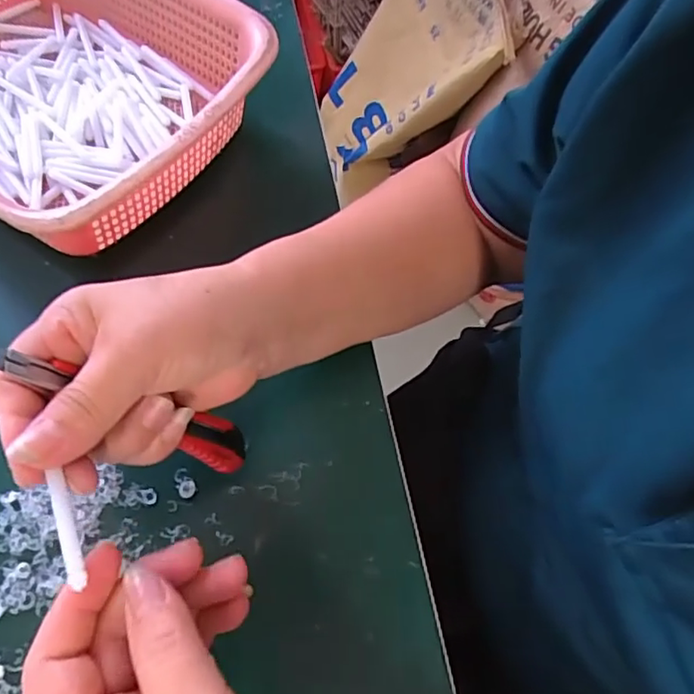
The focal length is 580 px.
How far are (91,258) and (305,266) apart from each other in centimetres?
16.3

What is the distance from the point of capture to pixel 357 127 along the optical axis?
1.23 meters

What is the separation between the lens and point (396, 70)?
113.2 centimetres

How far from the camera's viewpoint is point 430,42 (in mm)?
1075

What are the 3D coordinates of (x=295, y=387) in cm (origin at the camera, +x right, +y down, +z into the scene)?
(-3.3, 2.3, 34.0)

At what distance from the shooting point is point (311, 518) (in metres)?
0.32

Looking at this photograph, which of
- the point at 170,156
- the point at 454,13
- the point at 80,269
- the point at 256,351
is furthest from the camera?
the point at 454,13

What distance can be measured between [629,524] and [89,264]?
32.0cm

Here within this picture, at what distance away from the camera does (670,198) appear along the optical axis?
8.84 inches

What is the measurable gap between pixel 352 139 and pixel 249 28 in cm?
89.8

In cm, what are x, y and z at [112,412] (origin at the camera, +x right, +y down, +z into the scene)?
(-9.2, 2.5, 21.5)

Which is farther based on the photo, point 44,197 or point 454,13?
point 454,13

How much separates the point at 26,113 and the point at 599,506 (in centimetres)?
42.5

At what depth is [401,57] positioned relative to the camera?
111.6 centimetres

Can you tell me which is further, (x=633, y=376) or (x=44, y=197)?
(x=44, y=197)

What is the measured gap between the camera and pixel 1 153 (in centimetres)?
36.5

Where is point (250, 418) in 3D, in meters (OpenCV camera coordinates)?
(-0.057, 0.040, 0.329)

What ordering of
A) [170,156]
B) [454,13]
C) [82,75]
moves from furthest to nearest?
[454,13]
[82,75]
[170,156]

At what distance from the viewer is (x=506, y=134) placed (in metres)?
0.30

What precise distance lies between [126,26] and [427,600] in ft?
1.48

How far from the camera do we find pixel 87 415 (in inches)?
8.21

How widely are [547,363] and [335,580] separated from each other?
15.2 centimetres
